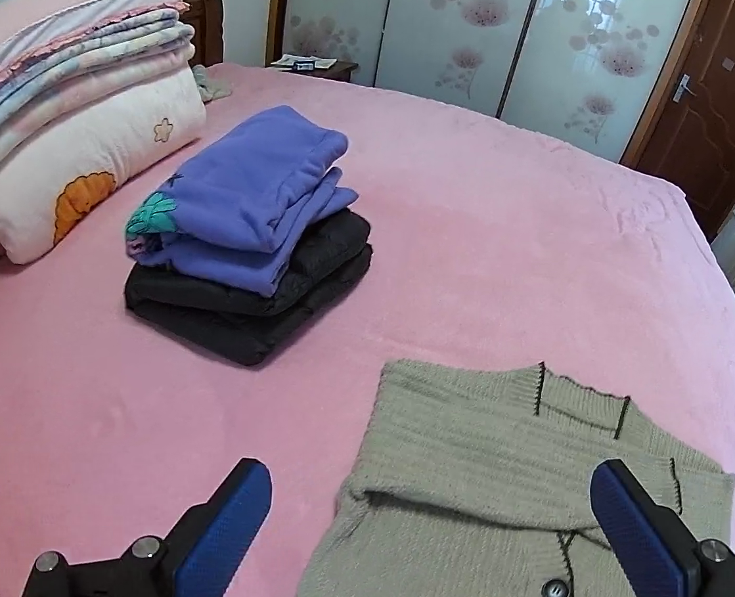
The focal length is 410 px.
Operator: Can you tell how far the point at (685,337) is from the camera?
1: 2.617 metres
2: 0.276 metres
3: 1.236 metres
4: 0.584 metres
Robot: 4: 0.584 metres
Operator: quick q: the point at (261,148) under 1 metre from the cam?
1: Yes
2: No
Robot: 1: Yes
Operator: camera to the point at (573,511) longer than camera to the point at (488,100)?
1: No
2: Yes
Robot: 1: No
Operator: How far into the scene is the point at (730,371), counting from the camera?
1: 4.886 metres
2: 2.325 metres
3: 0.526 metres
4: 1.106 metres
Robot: 3: 0.526 metres
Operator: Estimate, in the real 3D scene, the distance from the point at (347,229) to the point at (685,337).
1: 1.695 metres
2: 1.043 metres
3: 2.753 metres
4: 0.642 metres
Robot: 4: 0.642 metres
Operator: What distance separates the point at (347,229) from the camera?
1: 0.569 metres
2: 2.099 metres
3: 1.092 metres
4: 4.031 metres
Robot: 1: 0.569 metres
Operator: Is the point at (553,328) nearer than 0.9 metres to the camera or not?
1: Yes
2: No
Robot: 1: Yes
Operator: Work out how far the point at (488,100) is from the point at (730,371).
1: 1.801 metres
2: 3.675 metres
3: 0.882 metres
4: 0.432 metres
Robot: 1: 1.801 metres
